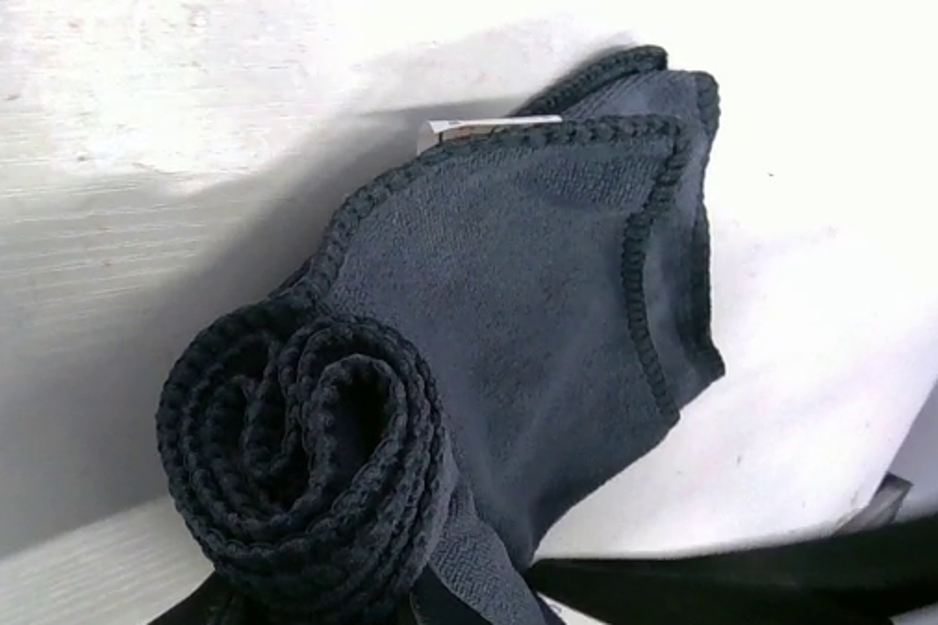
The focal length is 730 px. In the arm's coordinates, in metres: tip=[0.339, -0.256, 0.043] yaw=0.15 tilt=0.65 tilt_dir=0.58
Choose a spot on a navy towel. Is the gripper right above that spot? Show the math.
Navy towel: pixel (486, 342)
Where the gripper would land: (261, 461)
Gap right in the image ~ 0.058 m
Gap up in the image ~ 0.020 m
Image right, in the arm's axes = (cos(yaw), sin(yaw)) = (cos(0.15), sin(0.15)) = (0.989, 0.149)
Image up, in the arm's axes = (-sin(yaw), cos(yaw)) = (-0.149, 0.989)
Move = gap right * image right + gap up * image up = 0.058 * (0.989, 0.149) + 0.020 * (-0.149, 0.989) = (0.054, 0.028) m
New position = tip + move = (0.339, -0.256) + (0.054, 0.028) = (0.393, -0.228) m
Distance to move = sqrt(0.054**2 + 0.028**2) = 0.061 m
Lined up (within 0.02 m)? 0.061 >= 0.02, so no
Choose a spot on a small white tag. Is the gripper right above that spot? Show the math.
Small white tag: pixel (438, 132)
Where the gripper would land: (261, 461)
Gap right in the image ~ 0.043 m
Gap up in the image ~ 0.069 m
Image right, in the arm's axes = (cos(yaw), sin(yaw)) = (cos(0.15), sin(0.15)) = (0.989, 0.149)
Image up, in the arm's axes = (-sin(yaw), cos(yaw)) = (-0.149, 0.989)
Move = gap right * image right + gap up * image up = 0.043 * (0.989, 0.149) + 0.069 * (-0.149, 0.989) = (0.032, 0.075) m
New position = tip + move = (0.339, -0.256) + (0.032, 0.075) = (0.371, -0.181) m
Distance to move = sqrt(0.032**2 + 0.075**2) = 0.082 m
Lined up (within 0.02 m)? 0.082 >= 0.02, so no
